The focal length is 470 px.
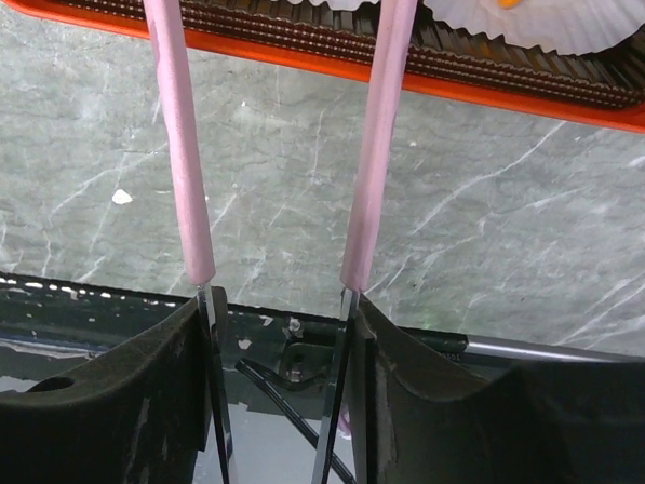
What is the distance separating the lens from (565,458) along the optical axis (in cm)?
3.2

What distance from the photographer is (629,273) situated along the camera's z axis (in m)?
0.271

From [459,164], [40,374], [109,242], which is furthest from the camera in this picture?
[40,374]

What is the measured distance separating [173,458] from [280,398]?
10.05 inches

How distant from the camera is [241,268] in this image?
26.8 centimetres

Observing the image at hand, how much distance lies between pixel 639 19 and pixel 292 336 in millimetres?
240

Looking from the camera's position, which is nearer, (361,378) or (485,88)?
(361,378)

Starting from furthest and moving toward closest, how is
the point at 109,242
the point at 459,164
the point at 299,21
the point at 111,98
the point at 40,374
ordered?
1. the point at 40,374
2. the point at 109,242
3. the point at 459,164
4. the point at 111,98
5. the point at 299,21

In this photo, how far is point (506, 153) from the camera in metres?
0.217

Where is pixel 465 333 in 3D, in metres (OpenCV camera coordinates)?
(0.092, 0.059, 0.309)

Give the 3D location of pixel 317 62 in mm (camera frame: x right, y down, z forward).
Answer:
(-2, -49, 127)

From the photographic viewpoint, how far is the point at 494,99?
0.136 m

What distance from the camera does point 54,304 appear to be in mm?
290

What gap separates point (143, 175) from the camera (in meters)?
0.224

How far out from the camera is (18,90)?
0.632ft

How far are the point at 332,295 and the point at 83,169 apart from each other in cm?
15.3

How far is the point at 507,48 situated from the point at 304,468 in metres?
0.378

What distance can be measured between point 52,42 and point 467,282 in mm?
237

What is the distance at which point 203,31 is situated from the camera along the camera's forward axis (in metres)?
0.125

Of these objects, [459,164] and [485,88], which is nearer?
[485,88]

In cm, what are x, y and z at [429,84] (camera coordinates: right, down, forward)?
(3.1, -4.5, 13.5)

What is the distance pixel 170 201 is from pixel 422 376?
187 millimetres

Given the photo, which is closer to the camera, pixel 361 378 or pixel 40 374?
pixel 361 378
